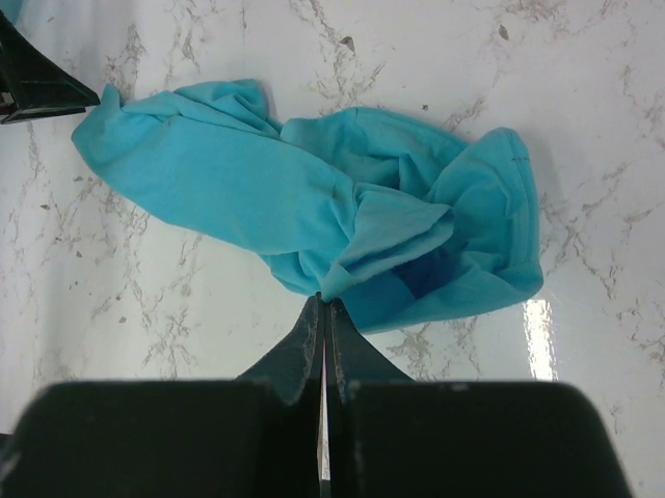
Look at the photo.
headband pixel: No headband visible.
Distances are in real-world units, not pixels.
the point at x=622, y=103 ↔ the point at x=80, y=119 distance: 55.4 centimeters.
